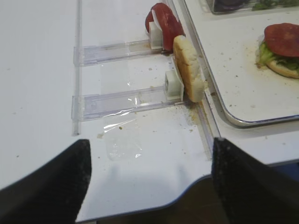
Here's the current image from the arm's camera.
After going 0.6 metres forward, am I still short of the tomato slice at pixel (281, 40)? -> Nope
how much do we shift the wrist sideways to center the fingers on the tray stand tomato slices at pixel (163, 21)
No need to be exact. Tell me briefly. -> Estimate: 0.02 metres right.
Ignoring left-right and up-down, how far ahead of the fingers along the approach axis is the tray stand tomato slices at pixel (163, 21)? No need to be exact. Tell me briefly. -> About 0.25 metres, forward only.
alignment move for the tomato slice at pixel (281, 40)? No need to be exact. Answer in a sentence. -> The offset is 0.19 metres right and 0.03 metres up.
